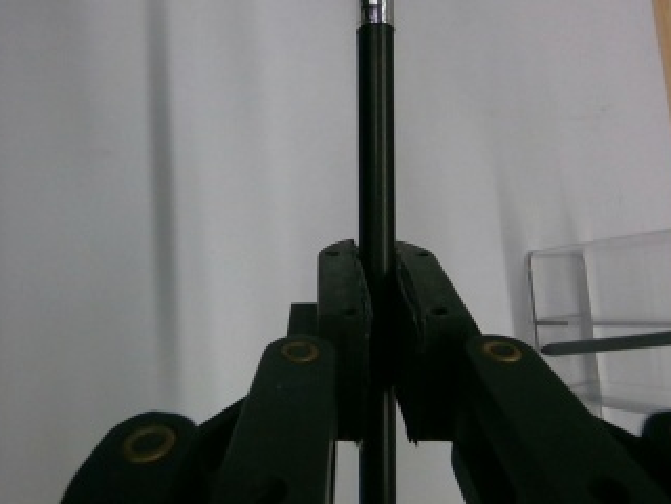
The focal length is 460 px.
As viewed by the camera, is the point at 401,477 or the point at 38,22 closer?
the point at 38,22

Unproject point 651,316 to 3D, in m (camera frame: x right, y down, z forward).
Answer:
(0.147, 0.030, 0.212)

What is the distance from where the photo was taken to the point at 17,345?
14.7cm

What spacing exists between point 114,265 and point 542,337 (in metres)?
0.228

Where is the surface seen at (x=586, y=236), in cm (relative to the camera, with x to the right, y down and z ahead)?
(16.8, -1.1, 30.5)

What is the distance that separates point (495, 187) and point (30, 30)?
234 millimetres

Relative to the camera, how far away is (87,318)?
15.7 cm

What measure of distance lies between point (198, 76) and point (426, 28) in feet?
0.461

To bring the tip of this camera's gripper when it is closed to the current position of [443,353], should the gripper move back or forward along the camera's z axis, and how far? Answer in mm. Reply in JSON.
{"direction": "back", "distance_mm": 41}

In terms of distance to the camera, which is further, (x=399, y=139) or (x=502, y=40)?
(x=502, y=40)

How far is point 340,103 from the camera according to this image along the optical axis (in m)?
0.222

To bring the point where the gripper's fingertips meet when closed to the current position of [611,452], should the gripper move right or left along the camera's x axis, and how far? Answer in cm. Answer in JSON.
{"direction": "right", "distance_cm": 2.2}

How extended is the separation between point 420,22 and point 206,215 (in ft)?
0.555

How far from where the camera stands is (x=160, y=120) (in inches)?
7.02

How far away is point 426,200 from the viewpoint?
24.1 cm

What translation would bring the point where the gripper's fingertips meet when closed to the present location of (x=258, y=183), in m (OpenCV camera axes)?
(-0.041, -0.036, 0.083)

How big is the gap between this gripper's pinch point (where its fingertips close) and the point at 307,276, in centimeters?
9.1

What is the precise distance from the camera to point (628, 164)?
13.51 inches

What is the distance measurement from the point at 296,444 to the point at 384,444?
0.040 metres

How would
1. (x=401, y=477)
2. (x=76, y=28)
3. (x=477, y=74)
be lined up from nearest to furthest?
1. (x=76, y=28)
2. (x=401, y=477)
3. (x=477, y=74)

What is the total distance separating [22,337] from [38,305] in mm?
11

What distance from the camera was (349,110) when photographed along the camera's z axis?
22.4 centimetres

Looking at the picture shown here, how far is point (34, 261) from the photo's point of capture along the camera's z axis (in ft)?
0.499

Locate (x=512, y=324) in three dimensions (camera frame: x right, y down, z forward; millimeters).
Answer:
(101, 41, 260)

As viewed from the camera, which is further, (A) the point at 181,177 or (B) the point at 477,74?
(B) the point at 477,74

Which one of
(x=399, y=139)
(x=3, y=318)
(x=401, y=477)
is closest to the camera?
(x=3, y=318)

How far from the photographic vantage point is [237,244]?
0.614 feet
